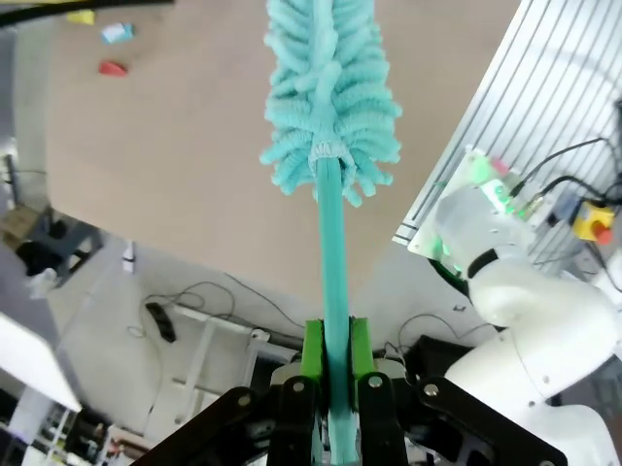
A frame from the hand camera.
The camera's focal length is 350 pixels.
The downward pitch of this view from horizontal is 54°.
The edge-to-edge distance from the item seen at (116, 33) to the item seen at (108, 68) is 2.6 centimeters.
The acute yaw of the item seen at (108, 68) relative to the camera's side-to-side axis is 17°.
